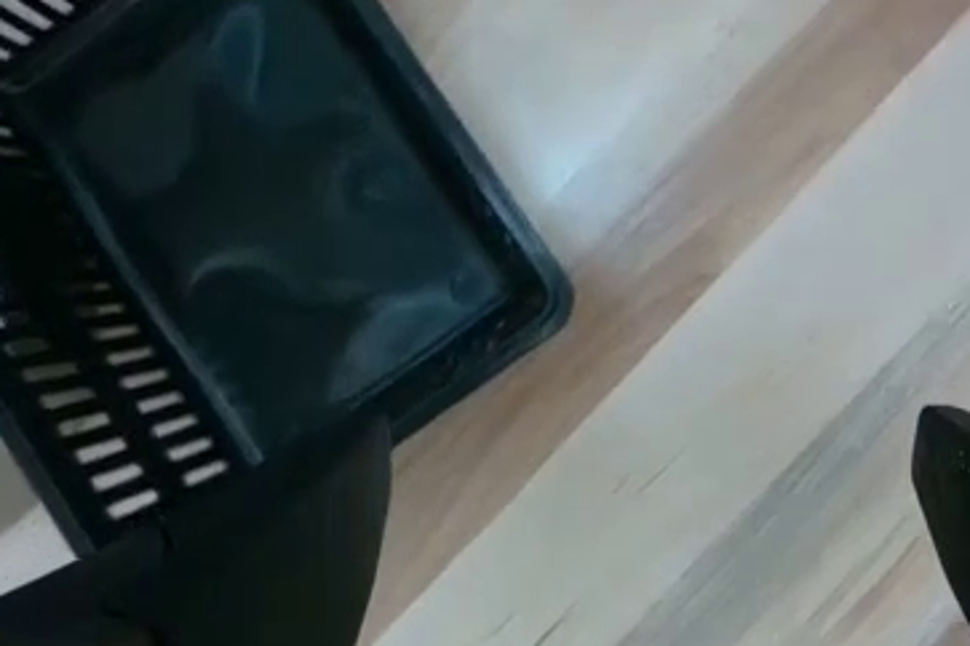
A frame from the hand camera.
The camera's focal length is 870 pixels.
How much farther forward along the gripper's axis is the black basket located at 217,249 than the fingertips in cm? 11.9 cm
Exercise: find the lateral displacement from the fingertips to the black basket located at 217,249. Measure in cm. 10.3 cm left
